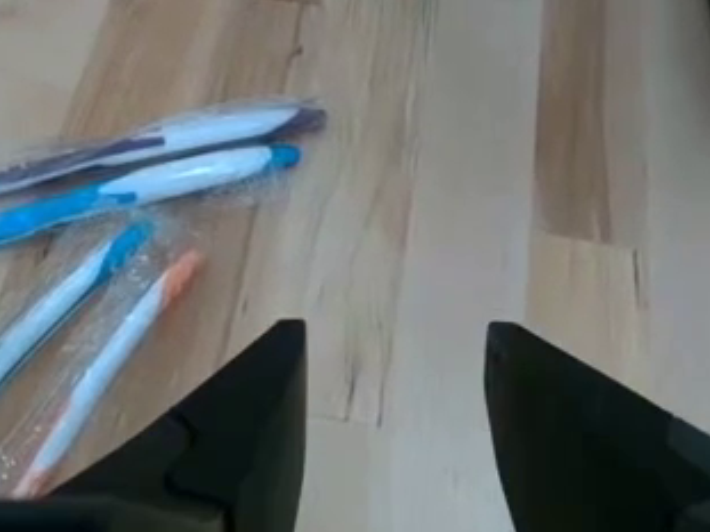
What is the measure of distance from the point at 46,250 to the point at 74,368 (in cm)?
4.4

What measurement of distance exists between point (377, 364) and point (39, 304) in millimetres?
111

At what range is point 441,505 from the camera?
0.23 m

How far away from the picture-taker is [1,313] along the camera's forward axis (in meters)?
0.24

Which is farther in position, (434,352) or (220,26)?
(220,26)

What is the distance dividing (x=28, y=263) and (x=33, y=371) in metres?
0.04

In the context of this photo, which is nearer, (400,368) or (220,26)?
(400,368)

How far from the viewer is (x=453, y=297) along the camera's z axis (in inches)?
10.16

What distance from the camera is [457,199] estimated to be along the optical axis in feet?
0.89

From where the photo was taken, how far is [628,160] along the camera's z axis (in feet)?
0.94

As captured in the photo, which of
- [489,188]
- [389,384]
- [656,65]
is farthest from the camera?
[656,65]

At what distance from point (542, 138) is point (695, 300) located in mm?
80

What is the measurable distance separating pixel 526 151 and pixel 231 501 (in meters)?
0.24

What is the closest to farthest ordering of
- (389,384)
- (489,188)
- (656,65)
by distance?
(389,384), (489,188), (656,65)

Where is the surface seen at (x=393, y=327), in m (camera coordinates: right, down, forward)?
(0.013, 0.020, 0.252)

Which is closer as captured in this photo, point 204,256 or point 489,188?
point 204,256

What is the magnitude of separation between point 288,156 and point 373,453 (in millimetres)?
108

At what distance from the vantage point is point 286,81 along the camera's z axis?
11.18 inches

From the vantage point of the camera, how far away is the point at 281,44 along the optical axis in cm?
29.0

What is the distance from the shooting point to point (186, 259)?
0.25m

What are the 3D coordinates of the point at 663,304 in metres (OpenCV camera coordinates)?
(0.108, 0.013, 0.266)

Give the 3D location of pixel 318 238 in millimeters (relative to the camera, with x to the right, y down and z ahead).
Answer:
(-13, -10, 261)

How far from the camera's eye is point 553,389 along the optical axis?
8.1 centimetres
